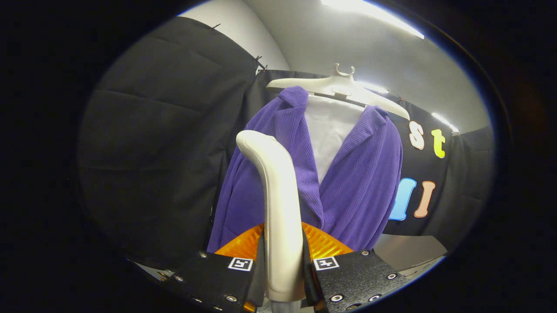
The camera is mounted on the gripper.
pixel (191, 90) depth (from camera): 54.5 centimetres
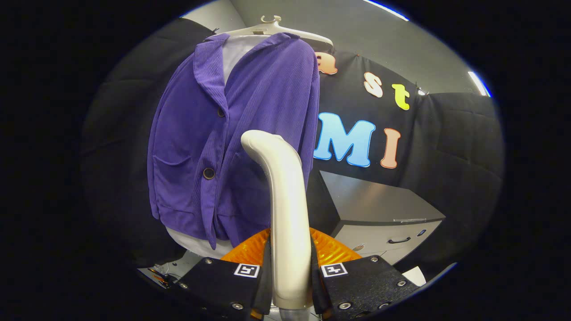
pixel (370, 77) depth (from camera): 73.7 centimetres
